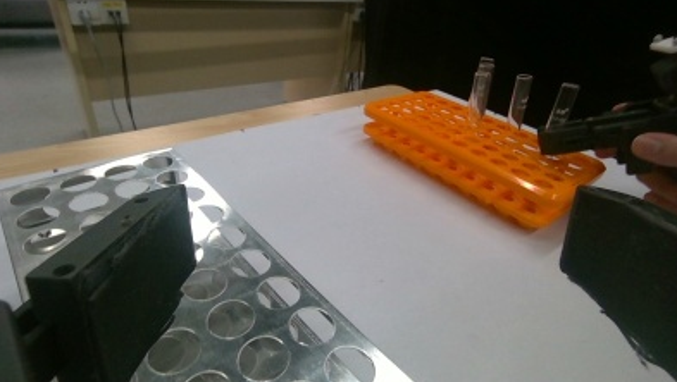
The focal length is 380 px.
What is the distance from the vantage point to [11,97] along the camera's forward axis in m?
2.17

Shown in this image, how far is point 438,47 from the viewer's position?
139.0 cm

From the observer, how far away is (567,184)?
0.33m

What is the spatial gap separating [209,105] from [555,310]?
2.25 m

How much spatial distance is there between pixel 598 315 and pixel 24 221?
36.7cm

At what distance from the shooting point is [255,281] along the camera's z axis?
0.558 feet

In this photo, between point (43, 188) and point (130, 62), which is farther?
point (130, 62)

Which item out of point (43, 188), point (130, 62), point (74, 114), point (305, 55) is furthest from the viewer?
point (74, 114)

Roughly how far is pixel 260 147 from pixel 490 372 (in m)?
0.33

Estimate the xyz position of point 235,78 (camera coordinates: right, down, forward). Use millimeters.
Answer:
(-459, -502, 1659)

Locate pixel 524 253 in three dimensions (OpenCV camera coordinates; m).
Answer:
(0.161, 0.054, 0.322)

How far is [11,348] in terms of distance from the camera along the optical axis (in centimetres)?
4.8

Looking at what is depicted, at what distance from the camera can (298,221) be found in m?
0.33

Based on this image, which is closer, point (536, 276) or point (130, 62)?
point (536, 276)

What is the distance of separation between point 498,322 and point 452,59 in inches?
50.27

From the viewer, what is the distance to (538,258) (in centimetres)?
31.8

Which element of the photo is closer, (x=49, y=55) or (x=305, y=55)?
(x=305, y=55)

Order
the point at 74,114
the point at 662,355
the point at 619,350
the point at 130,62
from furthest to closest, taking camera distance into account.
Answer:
the point at 74,114 → the point at 130,62 → the point at 619,350 → the point at 662,355

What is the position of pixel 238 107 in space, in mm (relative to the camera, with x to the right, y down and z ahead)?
(-598, -501, 2238)

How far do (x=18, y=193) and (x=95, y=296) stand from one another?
0.21 meters

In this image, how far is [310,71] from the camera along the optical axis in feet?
6.11

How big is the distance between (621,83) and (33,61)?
141.81 inches

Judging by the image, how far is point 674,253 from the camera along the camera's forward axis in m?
0.07
